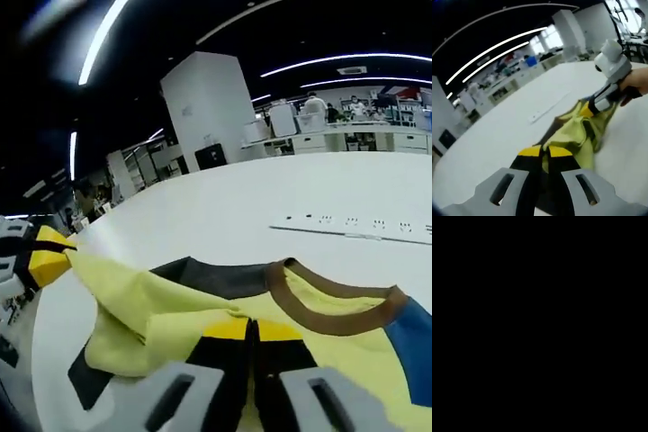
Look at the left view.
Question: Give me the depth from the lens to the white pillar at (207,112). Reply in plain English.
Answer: 2.45 m from the camera.

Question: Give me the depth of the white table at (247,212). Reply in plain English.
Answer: 0.39 m from the camera.

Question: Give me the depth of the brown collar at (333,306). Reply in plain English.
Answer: 0.13 m from the camera.

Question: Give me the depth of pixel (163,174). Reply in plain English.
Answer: 6.00 m from the camera.

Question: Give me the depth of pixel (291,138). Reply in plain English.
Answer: 1.89 m from the camera.

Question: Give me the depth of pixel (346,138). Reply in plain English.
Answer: 3.36 m from the camera.

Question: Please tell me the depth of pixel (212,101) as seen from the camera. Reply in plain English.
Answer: I'd estimate 2.37 m.

